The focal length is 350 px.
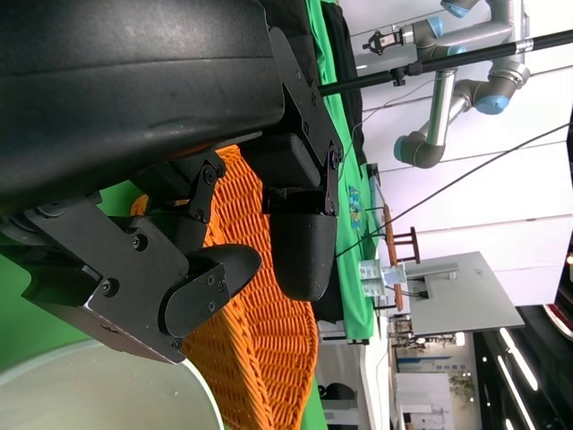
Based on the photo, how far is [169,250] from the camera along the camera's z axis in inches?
3.82

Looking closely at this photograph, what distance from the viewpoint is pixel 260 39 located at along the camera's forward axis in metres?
0.096

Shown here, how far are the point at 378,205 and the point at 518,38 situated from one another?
0.887 metres

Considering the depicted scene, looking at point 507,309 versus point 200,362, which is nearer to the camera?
point 200,362

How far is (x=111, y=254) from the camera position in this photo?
0.080m

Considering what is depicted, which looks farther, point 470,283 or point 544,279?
point 544,279

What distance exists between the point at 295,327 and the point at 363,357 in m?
0.698

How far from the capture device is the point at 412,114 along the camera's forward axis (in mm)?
1847

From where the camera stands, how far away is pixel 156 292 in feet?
0.304

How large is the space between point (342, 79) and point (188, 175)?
1.107 metres

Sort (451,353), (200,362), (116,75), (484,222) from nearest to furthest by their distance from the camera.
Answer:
(116,75)
(200,362)
(484,222)
(451,353)

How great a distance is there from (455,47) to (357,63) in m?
0.430

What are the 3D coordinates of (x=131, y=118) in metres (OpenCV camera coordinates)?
(-0.031, -0.019, 0.067)

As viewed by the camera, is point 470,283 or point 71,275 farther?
point 470,283

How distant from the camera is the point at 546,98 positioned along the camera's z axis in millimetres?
1693

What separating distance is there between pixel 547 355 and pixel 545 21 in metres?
4.555

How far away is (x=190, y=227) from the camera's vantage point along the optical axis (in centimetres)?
13.5

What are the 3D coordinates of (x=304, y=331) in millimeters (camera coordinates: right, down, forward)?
(16, 152, 464)

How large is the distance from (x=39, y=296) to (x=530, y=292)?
256.2 cm

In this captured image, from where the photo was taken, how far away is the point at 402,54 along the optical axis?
1489mm

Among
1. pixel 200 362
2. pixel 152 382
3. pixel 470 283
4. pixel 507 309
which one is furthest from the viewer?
pixel 470 283

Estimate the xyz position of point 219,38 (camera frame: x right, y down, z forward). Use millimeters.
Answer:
(-17, -43, 84)

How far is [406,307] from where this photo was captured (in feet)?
4.789
